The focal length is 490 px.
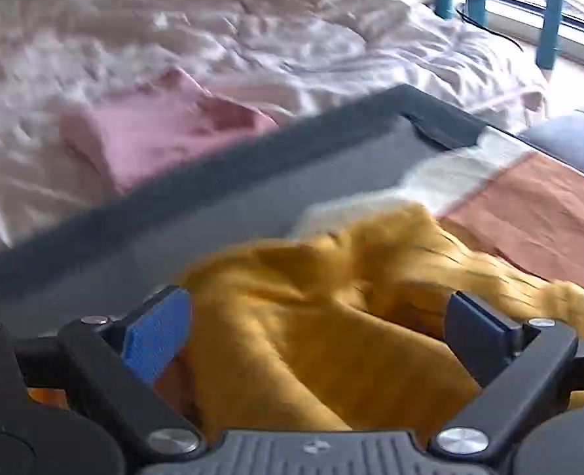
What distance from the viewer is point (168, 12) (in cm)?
81.6

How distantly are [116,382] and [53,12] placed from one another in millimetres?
1271

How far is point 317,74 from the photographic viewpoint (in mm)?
514

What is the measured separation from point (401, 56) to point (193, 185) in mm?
283

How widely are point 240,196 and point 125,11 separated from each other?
0.734m

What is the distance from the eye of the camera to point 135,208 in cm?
35.7

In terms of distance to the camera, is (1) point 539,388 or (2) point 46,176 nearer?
(1) point 539,388

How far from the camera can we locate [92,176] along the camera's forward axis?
43.6 cm

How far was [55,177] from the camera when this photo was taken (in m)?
0.448

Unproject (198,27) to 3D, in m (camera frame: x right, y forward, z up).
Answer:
(-0.164, 0.770, 0.351)

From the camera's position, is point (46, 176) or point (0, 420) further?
point (46, 176)

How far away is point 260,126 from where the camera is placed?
1.374 ft

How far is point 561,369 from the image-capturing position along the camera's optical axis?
77 millimetres

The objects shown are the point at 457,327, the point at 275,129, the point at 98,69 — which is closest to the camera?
the point at 457,327

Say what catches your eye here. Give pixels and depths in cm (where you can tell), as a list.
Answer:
- yellow garment [354, 314]
- smooth peach-and-cream printed cover [537, 203]
- mustard garment [321, 295]
- worktop [164, 216]: 34.8 cm

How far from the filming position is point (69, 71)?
721 millimetres

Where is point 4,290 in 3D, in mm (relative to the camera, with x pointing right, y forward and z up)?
(-207, 309, -43)

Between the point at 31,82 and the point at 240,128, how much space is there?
51.6cm
